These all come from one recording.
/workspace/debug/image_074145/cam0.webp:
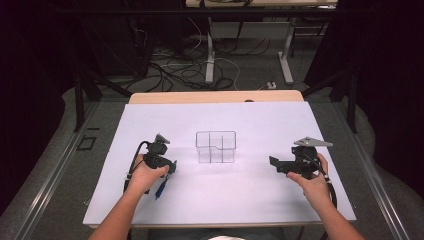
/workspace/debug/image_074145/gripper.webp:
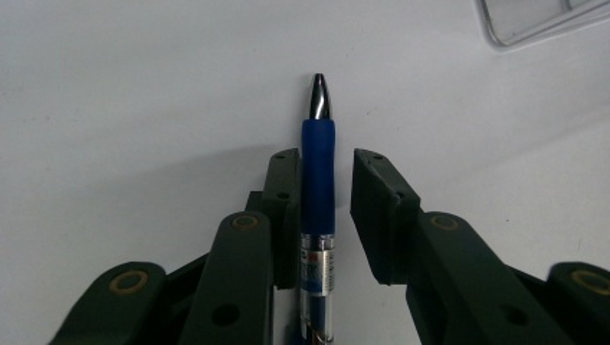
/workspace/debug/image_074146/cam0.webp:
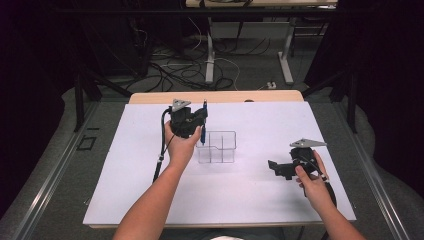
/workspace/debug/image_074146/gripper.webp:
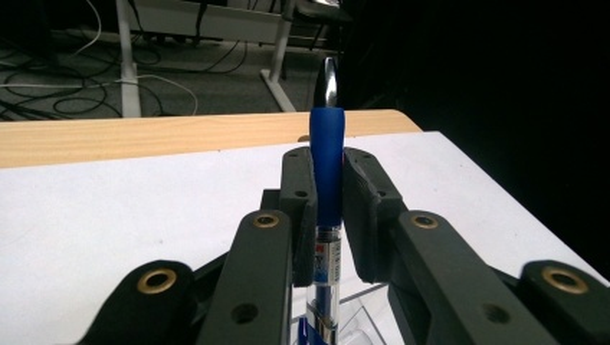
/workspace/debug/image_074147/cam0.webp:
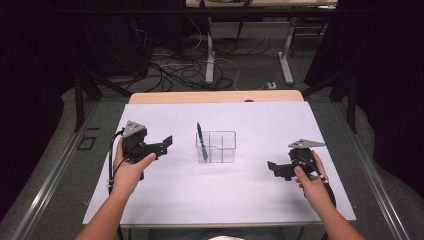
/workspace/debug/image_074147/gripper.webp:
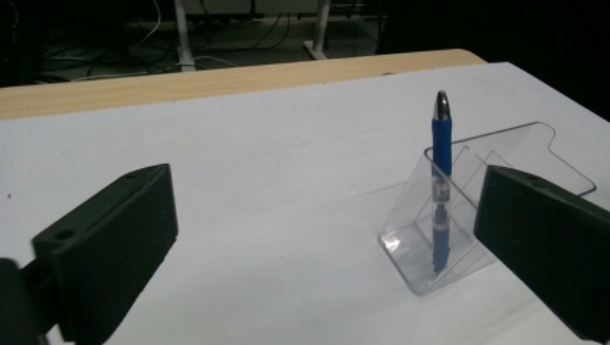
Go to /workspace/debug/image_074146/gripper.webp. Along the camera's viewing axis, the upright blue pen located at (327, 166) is 0.101 meters out.
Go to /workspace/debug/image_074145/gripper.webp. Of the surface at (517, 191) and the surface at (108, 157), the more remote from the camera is the surface at (517, 191).
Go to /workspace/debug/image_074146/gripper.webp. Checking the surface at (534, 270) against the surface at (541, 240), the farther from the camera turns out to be the surface at (541, 240).
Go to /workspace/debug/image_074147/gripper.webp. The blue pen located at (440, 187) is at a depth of 0.193 meters.
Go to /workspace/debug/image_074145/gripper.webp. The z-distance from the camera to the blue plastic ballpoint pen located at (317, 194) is 0.095 meters.
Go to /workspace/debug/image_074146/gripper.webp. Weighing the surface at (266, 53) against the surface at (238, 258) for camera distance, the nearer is the surface at (238, 258).
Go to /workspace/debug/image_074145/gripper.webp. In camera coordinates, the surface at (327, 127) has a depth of 0.095 meters.
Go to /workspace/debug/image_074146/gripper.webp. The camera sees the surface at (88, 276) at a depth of 0.231 meters.
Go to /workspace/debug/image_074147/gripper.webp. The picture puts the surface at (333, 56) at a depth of 1.830 meters.
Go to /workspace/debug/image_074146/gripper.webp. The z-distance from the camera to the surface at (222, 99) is 1.548 meters.
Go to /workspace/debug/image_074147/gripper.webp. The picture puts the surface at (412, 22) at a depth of 1.263 meters.
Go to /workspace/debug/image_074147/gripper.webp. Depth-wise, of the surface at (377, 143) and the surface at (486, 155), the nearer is the surface at (486, 155).
